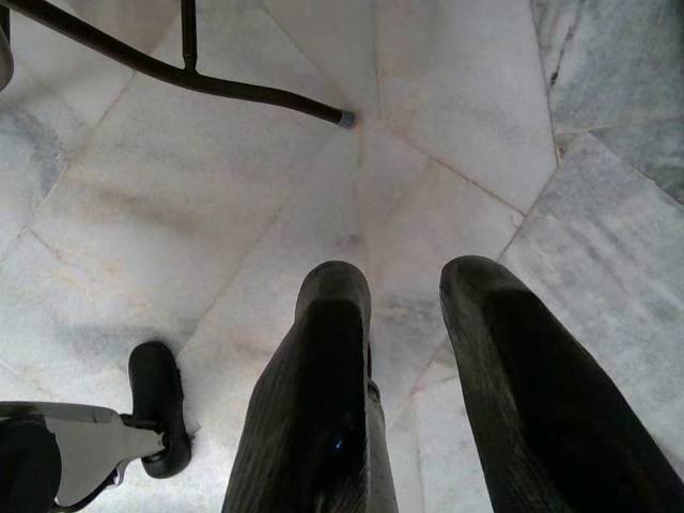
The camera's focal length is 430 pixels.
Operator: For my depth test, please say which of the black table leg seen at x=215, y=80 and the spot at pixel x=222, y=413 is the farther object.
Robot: The spot at pixel x=222, y=413.
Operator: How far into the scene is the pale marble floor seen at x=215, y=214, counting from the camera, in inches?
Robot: The camera is 25.9 in from the pale marble floor seen at x=215, y=214.
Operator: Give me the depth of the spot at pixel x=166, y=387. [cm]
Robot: Maybe 61.5 cm.
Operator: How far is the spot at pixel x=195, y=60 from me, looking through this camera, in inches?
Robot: Somewhere near 21.2 in.
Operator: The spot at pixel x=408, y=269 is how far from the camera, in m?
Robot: 0.645 m from the camera.
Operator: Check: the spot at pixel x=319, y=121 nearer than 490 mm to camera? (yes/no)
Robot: No.
